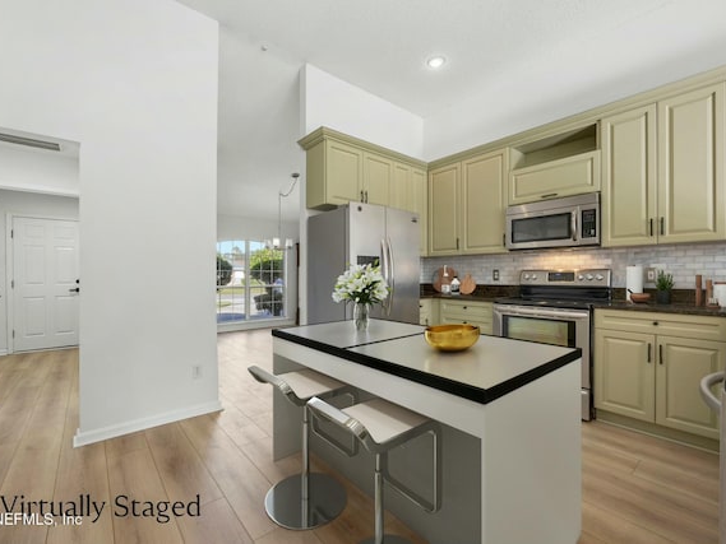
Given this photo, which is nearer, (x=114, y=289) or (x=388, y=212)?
(x=114, y=289)

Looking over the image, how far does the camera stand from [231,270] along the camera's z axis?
7629 mm

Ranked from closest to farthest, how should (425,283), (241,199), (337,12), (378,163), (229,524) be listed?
(229,524)
(337,12)
(378,163)
(425,283)
(241,199)

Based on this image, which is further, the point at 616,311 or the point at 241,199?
the point at 241,199

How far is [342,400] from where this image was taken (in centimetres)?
197

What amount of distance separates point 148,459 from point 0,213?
4781mm

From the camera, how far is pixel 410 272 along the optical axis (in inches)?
139

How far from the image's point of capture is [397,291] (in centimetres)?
335

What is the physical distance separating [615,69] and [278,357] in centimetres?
372

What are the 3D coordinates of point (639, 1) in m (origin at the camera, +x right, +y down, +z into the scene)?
(2.19, -2.15, 2.82)

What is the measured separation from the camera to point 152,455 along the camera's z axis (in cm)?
211

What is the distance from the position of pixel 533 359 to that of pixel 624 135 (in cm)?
246

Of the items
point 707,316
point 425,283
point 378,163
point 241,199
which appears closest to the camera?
point 707,316

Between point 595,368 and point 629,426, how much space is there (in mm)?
438

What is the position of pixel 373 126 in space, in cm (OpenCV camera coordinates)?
(11, -171, 405)

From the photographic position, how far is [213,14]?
2776 mm

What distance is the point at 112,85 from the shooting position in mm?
2403

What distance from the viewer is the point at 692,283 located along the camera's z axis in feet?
8.94

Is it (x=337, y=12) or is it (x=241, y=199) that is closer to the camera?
(x=337, y=12)

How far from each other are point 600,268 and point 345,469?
2.77 m

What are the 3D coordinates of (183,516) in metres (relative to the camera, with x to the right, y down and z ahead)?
(-0.86, 1.16, 1.59)

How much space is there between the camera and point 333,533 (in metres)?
1.51

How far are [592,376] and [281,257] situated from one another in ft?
22.8
